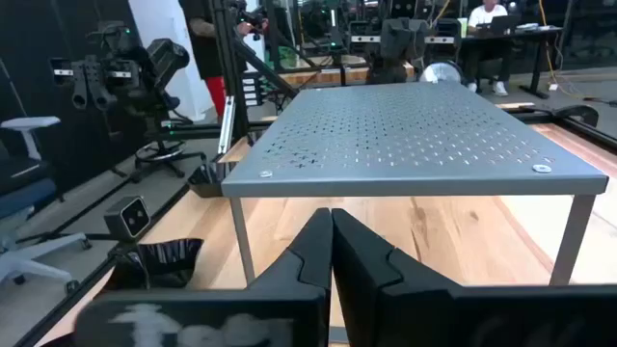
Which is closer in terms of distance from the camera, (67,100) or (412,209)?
(412,209)

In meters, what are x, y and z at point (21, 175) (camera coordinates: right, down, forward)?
(-1.279, 0.014, 1.391)

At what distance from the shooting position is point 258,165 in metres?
0.234

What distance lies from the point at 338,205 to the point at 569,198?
31.1cm

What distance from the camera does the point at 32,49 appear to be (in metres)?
2.174

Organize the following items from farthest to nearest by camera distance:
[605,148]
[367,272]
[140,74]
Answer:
[140,74] > [605,148] > [367,272]

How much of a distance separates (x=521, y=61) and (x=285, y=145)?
17.565 ft

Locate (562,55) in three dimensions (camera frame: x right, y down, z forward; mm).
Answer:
(3718, -1709, 4515)

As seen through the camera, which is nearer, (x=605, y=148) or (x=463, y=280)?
(x=463, y=280)

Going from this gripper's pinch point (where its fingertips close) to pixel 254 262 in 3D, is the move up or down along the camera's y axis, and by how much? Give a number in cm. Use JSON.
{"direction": "down", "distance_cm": 8.7}

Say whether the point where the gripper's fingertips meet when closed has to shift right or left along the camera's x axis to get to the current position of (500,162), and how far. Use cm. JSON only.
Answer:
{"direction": "right", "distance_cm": 11.4}

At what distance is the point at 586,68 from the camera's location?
4532mm

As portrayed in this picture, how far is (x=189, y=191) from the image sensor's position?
55.7 centimetres

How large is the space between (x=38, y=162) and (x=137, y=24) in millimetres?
2477

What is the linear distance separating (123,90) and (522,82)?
537.4 centimetres

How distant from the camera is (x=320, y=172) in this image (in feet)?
0.700

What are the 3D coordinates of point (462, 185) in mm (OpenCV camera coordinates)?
(94, 8, 188)

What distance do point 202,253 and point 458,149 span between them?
315mm

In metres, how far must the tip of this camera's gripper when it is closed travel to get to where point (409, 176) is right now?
0.102

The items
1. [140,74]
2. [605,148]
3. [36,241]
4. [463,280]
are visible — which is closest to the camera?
[463,280]

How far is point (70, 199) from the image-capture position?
2604mm

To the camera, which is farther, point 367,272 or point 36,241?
point 36,241

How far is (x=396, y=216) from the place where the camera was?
0.428 m

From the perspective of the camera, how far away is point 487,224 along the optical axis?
0.391 metres

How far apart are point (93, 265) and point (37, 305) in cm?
31.4

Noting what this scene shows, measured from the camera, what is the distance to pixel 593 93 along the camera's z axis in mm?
3852

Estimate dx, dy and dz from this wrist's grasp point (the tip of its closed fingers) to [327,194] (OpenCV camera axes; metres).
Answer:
(0.003, -0.005, 0.094)
